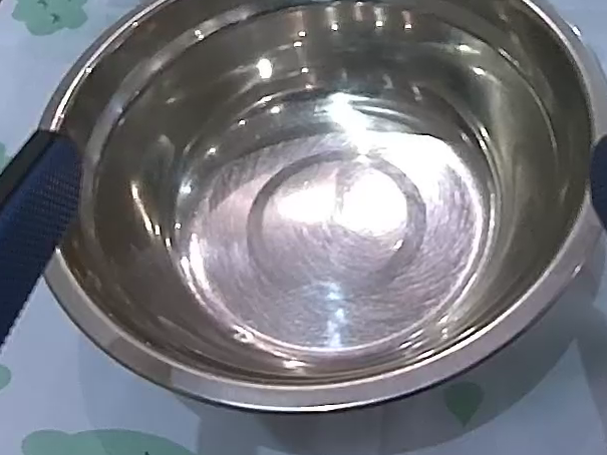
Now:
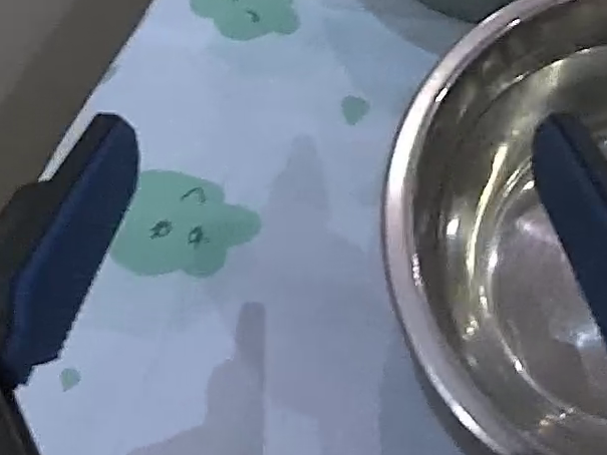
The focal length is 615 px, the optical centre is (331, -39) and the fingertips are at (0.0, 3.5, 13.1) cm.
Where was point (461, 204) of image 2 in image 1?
[139, 166]
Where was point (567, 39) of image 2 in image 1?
[210, 19]
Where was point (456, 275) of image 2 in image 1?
[139, 222]
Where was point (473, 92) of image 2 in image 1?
[128, 73]
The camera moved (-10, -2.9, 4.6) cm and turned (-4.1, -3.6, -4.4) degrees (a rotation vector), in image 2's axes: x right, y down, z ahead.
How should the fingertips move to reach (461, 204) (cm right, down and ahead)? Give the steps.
In image 1: (139, 166)
Lens distortion: too large to triangulate
Estimated depth ≈ 18.0 cm
Right of the camera ≈ 4.1 cm
Down from the camera ≈ 7.6 cm
Offset = (right, down, depth) - fingertips = (4.1, 7.6, 18.0) - (0.0, 3.5, 13.1) = (4.1, 4.1, 4.9) cm
If I closed now, would that point be between the fingertips? no
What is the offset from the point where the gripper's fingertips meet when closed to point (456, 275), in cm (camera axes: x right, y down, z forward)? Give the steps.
In image 1: (139, 222)
Lens distortion: too large to triangulate
Estimated depth ≈ 16.8 cm
Right of the camera ≈ 3.8 cm
Down from the camera ≈ 9.6 cm
Offset = (right, down, depth) - fingertips = (3.8, 9.6, 16.8) - (0.0, 3.5, 13.1) = (3.8, 6.1, 3.7) cm
If I closed now, would that point be between the fingertips? no
